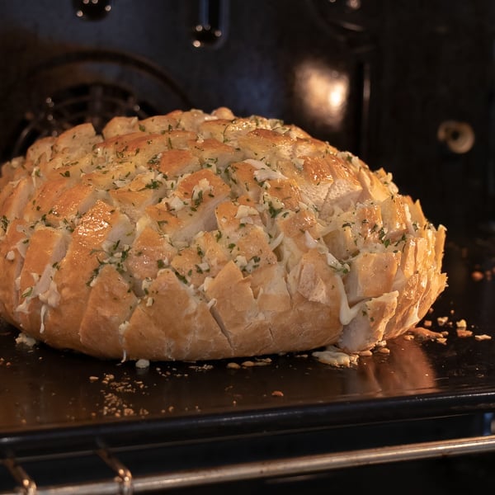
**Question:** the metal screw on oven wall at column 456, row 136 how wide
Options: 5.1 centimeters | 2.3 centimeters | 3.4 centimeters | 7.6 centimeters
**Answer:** 2.3 centimeters

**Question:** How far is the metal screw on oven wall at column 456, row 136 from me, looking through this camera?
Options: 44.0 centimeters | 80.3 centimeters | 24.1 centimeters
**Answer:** 80.3 centimeters

